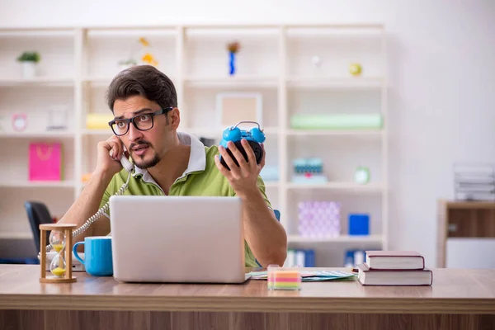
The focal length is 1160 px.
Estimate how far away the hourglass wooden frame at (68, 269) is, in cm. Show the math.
Opposite edges: (57, 223), (57, 282)
Actual size ≈ 17.3 cm
Size in the image = 282 - 223 = 59 px
Distance from the camera = focal length * actual size / size in the image = 1160 * 17.3 / 59 = 340.1 cm
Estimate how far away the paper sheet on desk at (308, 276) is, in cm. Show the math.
Opposite edges: (245, 276), (357, 276)
Actual size ≈ 33.3 cm
Size in the image = 357 - 245 = 112 px
Distance from the camera = focal length * actual size / size in the image = 1160 * 33.3 / 112 = 344.9 cm
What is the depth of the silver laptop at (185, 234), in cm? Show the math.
Opposite edges: (111, 239), (243, 239)
Actual size ≈ 37.5 cm
Size in the image = 243 - 111 = 132 px
Distance from the camera = focal length * actual size / size in the image = 1160 * 37.5 / 132 = 329.5 cm
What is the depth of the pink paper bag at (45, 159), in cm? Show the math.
Opposite edges: (45, 142), (45, 181)
Actual size ≈ 27.1 cm
Size in the image = 181 - 142 = 39 px
Distance from the camera = focal length * actual size / size in the image = 1160 * 27.1 / 39 = 806.1 cm
